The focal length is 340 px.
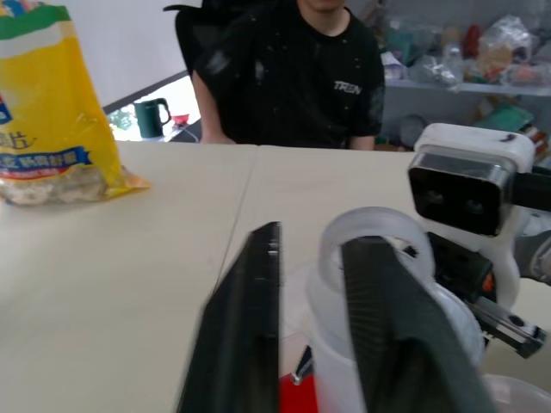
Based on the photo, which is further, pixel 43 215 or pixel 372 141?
pixel 372 141

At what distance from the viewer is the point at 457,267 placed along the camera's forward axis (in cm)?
16.4

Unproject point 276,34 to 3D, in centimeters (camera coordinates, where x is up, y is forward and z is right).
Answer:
(44.2, 84.6, 0.0)

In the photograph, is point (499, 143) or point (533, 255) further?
point (533, 255)

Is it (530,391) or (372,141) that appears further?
(372,141)

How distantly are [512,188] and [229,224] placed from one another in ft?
1.175

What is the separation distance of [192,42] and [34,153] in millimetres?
708

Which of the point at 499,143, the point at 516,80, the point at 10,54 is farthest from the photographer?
the point at 516,80

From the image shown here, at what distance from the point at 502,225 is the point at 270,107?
81.8cm

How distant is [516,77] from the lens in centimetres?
133.9

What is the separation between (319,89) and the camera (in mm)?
893

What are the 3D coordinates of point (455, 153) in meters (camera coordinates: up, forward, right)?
(0.025, 0.149, 0.079)

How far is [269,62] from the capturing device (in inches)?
34.13

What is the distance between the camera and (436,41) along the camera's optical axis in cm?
145.7

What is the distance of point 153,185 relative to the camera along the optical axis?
0.539 metres

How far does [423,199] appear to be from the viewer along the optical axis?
0.166m

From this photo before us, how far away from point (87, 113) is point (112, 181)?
10.1cm

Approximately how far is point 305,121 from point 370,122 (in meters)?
0.191

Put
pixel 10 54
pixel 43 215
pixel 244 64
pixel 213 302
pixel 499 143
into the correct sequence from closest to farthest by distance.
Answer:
pixel 213 302, pixel 499 143, pixel 10 54, pixel 43 215, pixel 244 64

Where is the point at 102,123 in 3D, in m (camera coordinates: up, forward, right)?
(0.118, 0.454, -0.236)

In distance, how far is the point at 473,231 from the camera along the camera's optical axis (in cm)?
16.1

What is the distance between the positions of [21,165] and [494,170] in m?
0.493

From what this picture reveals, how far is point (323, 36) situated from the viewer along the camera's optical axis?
84.5 cm
